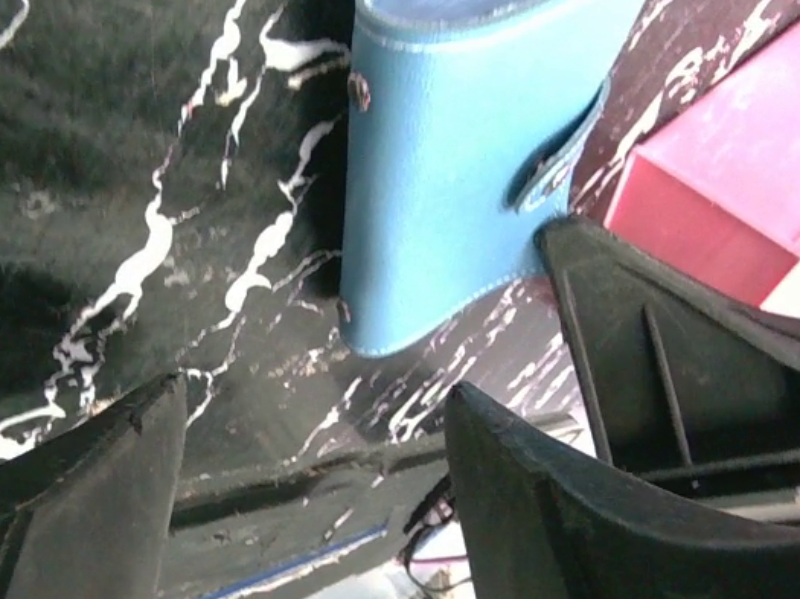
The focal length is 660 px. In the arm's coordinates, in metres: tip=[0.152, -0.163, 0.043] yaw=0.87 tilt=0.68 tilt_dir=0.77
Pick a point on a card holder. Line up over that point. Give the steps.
Card holder: pixel (492, 17)
Spot straight below the gripper: (231, 302)
Error right in the picture ≈ 0.042 m
Error up in the picture ≈ 0.072 m
Picture right, in the arm's axes = (cos(yaw), sin(yaw)) = (cos(0.87), sin(0.87)) = (0.645, 0.764)
Picture up, in the arm's axes = (-sin(yaw), cos(yaw)) = (-0.764, 0.645)
Move = error right × picture right + error up × picture up = 0.042 × (0.645, 0.764) + 0.072 × (-0.764, 0.645) = (-0.028, 0.079) m
Goal = tip + move = (0.152, -0.163) + (-0.028, 0.079) = (0.124, -0.084) m
Length of the move = √((-0.028)² + 0.079²) = 0.084 m
Lined up already (within 0.02 m)? 0.084 ≥ 0.02, so no
